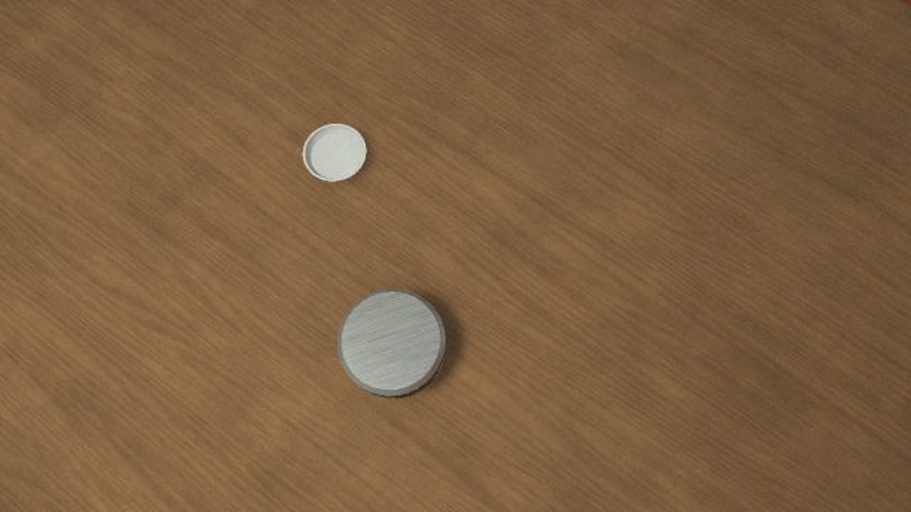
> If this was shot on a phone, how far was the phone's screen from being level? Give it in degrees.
17
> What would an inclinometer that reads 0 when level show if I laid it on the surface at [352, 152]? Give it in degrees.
1
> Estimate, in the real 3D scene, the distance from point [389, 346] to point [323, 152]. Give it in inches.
7.7
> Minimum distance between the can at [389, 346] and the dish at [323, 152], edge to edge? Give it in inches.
4.4
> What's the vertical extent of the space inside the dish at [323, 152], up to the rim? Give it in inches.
0.3
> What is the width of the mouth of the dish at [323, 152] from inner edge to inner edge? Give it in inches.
2.1
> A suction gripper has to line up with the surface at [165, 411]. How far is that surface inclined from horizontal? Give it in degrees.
0
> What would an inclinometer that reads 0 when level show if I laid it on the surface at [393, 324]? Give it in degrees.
0
